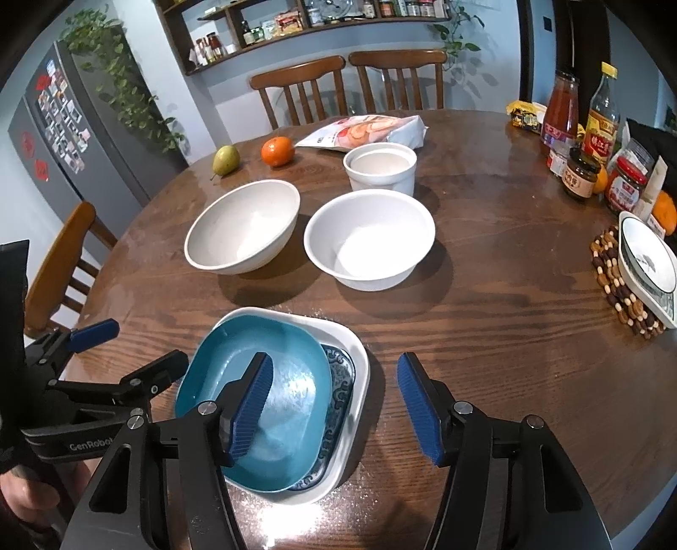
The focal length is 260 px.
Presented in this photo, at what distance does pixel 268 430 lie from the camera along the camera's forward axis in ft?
0.559

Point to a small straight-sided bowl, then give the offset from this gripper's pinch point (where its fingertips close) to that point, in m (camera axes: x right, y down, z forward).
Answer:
(381, 167), offset (0.055, -0.188, 0.166)

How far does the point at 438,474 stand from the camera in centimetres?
14.0

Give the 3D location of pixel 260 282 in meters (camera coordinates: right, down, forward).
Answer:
(-0.083, -0.008, 0.276)

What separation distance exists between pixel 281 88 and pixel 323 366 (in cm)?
137.3

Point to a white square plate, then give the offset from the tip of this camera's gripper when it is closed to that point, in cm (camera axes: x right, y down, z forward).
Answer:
(358, 351), offset (1.5, 0.8, 5.4)

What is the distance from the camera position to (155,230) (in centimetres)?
42.3

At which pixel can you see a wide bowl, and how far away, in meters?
(241, 226), 0.310 meters

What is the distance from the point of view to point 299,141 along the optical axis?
17.75 inches

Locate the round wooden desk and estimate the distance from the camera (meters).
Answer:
(487, 296), 0.211 meters

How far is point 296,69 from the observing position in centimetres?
81.6

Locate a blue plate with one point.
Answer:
(299, 395)

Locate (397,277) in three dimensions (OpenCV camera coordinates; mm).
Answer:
(48, -9, 199)

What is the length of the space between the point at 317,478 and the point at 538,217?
365 mm

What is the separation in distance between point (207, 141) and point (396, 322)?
4.748ft

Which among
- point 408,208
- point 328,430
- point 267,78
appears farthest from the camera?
point 267,78

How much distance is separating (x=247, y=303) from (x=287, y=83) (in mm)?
1121

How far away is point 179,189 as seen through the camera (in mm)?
509

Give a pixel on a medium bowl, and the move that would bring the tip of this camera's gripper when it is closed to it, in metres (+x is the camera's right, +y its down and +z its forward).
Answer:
(370, 237), offset (0.036, -0.092, 0.141)

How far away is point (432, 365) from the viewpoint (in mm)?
189

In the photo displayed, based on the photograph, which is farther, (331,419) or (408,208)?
(408,208)

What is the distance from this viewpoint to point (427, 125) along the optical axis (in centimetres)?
43.9
